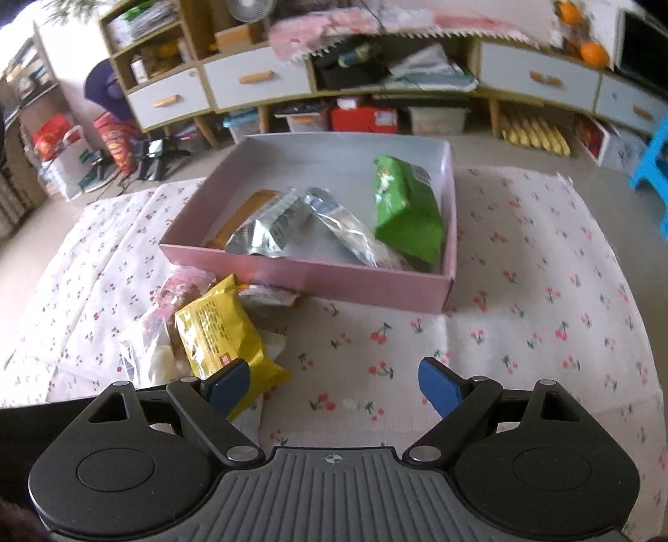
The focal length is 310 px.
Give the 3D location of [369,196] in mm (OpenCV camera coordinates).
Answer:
(36, -95, 316)

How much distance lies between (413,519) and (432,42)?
114.9cm

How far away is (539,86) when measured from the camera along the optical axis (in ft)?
2.266

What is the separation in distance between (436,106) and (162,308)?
1008mm

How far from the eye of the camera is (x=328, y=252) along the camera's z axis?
27.6cm

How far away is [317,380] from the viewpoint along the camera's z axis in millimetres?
211

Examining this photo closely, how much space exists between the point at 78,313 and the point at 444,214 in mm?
421

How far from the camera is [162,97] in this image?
896 mm

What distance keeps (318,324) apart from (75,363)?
269 mm

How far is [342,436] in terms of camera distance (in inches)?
7.30

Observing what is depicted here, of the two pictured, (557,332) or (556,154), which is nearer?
(557,332)

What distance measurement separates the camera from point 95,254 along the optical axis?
34.2 cm

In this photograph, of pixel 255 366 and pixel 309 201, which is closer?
pixel 255 366

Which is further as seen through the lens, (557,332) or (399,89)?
(399,89)

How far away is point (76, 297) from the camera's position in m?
0.299

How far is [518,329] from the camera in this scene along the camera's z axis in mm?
209

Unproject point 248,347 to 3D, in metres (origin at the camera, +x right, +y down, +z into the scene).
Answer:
(-0.053, 0.037, 0.185)
